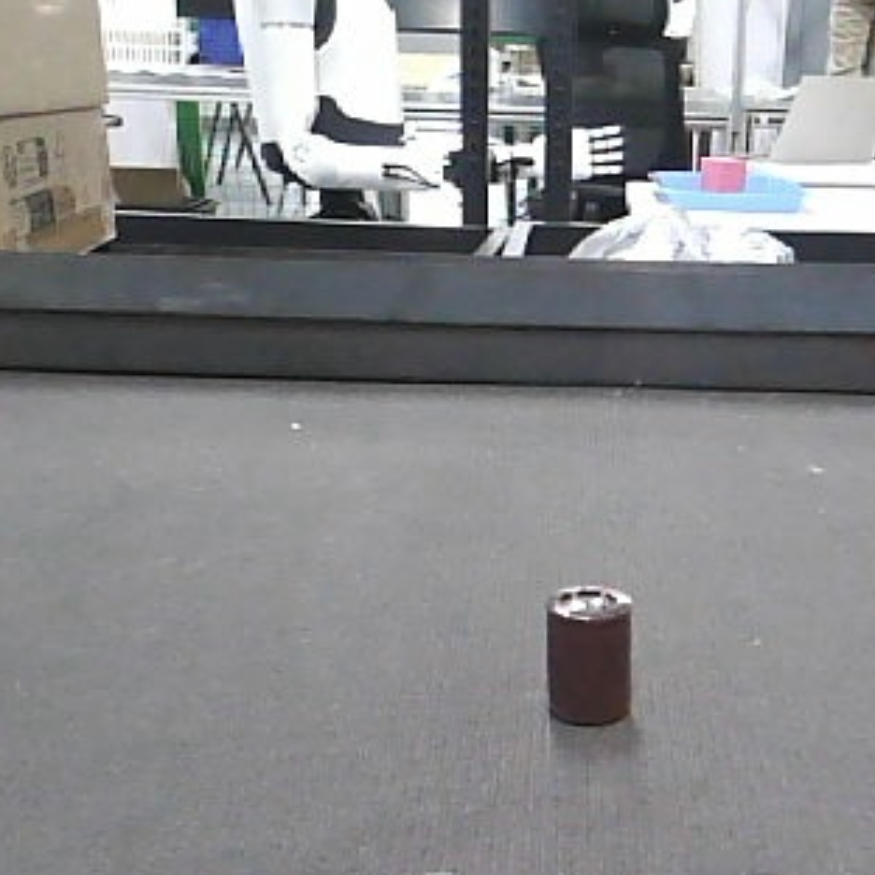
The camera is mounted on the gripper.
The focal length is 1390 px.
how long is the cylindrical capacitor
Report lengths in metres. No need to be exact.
0.05 meters

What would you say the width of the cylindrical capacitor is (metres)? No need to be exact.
0.03 meters

